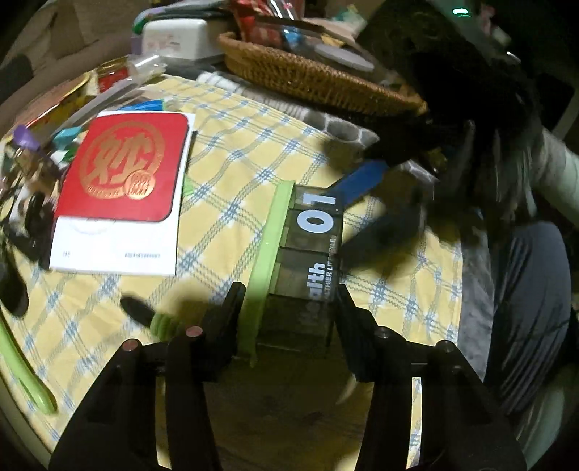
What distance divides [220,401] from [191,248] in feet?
0.306

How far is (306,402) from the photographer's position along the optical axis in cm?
9.7

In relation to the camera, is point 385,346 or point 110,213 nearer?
point 385,346

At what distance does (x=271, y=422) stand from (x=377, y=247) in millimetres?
136

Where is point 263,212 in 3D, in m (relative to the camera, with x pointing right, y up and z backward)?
(-0.018, 0.015, -0.156)

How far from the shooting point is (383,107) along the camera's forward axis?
0.221 meters

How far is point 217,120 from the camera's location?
0.200 metres

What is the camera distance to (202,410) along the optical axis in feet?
0.138

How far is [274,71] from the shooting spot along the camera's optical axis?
7.72 inches

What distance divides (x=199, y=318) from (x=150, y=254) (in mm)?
50

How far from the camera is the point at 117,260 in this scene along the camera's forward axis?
10.9 centimetres

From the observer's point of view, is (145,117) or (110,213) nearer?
(110,213)

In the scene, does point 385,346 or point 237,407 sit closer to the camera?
point 385,346

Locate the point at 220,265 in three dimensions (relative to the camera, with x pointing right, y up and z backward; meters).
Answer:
(-0.041, -0.019, -0.131)

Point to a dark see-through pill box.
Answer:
(308, 254)

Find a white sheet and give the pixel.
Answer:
(115, 246)

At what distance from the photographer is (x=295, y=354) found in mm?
111

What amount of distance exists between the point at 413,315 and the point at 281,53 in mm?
265

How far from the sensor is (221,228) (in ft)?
0.470

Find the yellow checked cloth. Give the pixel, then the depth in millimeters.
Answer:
(235, 145), 187 millimeters
